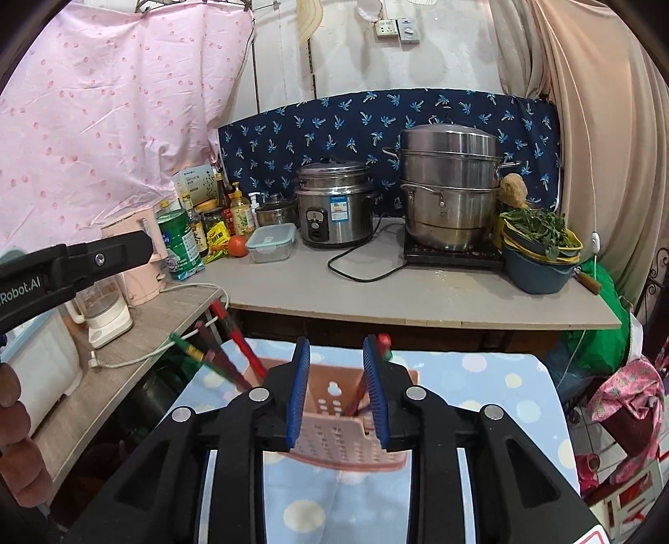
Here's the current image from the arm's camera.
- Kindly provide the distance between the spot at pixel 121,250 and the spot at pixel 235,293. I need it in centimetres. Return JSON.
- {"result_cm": 57.3}
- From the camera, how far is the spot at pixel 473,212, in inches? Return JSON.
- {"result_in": 22.3}
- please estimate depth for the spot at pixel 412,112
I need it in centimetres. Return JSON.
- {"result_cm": 76.4}
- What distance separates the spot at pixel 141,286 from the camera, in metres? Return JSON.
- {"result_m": 0.561}
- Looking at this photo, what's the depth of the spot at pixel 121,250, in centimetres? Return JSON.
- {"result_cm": 9.2}
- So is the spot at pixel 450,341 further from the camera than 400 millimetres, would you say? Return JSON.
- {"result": true}
